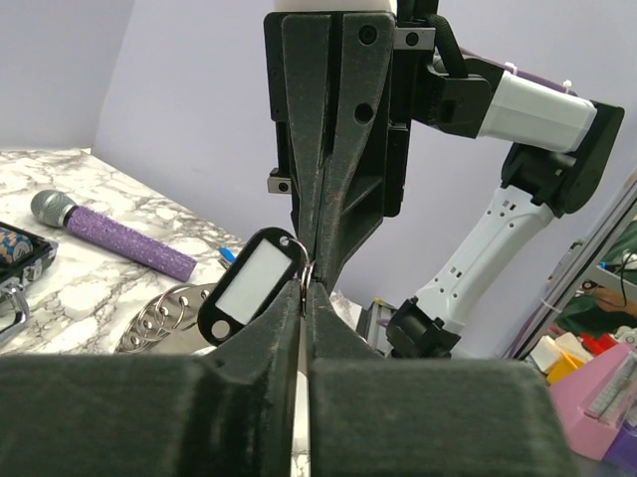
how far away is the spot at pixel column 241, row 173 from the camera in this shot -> Depth: 33.3 in.
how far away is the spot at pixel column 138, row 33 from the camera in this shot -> Depth: 32.3 in.
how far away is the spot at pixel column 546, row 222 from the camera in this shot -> Depth: 18.3 in.
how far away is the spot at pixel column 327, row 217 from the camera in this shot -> Depth: 6.3 in.
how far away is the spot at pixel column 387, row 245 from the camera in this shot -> Depth: 32.5 in.
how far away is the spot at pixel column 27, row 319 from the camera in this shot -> Depth: 15.2 in.
